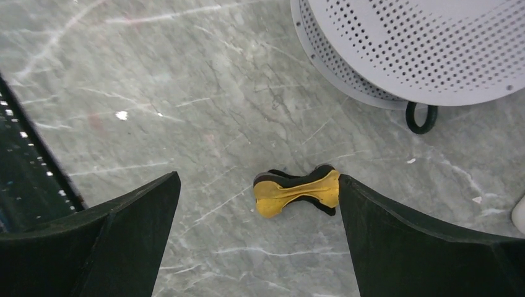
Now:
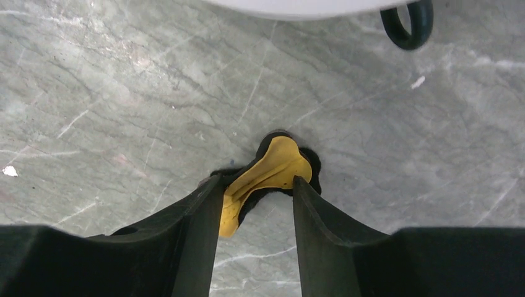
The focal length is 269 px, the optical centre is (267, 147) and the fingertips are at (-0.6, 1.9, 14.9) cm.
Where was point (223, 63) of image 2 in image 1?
[309, 106]
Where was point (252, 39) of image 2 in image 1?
[331, 101]
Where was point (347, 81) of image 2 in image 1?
[374, 144]
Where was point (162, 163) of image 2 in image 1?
[236, 152]
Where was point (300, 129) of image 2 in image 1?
[337, 164]
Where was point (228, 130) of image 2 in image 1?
[292, 147]
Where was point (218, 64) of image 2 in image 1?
[306, 105]
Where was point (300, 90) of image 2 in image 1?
[346, 139]
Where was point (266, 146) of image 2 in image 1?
[325, 171]
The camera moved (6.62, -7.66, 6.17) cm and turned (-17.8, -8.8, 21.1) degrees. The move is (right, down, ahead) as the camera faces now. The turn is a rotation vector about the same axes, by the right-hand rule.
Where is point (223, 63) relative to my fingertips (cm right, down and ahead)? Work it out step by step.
In image 1: (309, 106)
Lens distortion: small
Corrected for the turn = (309, 106) rotated by (17.8, 8.8, -21.1) degrees = (322, -12)
Shift in x = 322 - 223 = 99 px
Pixels from centre = 322 - 267 = 55 px
Depth = (focal length * move right - pixels from centre * move ahead) / shift = (269 * 6.62 - 55 * 6.17) / 99 = (1780.78 - 339.35) / 99 = 1441.43 / 99 = 14.6 cm
Right of the camera = (x - centre x) * depth / focal length = (223 - 267) * 14.6 / 269 = -2.4 cm
Down from the camera = (y - centre y) * depth / focal length = (63 - 147) * 14.6 / 269 = -4.6 cm
From the fingertips = (right, down, depth) - fingertips = (-2.4, -4.6, 14.6) - (-0.6, 1.9, 14.9) = (-1.8, -6.5, -0.3) cm
Would closing now pinch that exact spot? no
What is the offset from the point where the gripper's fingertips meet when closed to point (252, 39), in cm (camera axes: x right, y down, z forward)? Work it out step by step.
In image 1: (331, 101)
Lens distortion: small
Corrected for the turn = (331, 101) rotated by (17.8, 8.8, -21.1) degrees = (345, -29)
Shift in x = 345 - 252 = 93 px
Pixels from centre = 345 - 267 = 78 px
Depth = (focal length * move right - pixels from centre * move ahead) / shift = (269 * 6.62 - 78 * 6.17) / 93 = (1780.78 - 481.26) / 93 = 1299.52 / 93 = 14.0 cm
Right of the camera = (x - centre x) * depth / focal length = (252 - 267) * 14.0 / 269 = -0.8 cm
Down from the camera = (y - centre y) * depth / focal length = (39 - 147) * 14.0 / 269 = -5.6 cm
From the fingertips = (right, down, depth) - fingertips = (-0.8, -5.6, 14.0) - (-0.6, 1.9, 14.9) = (-0.2, -7.5, -0.9) cm
Would closing now pinch that exact spot? no
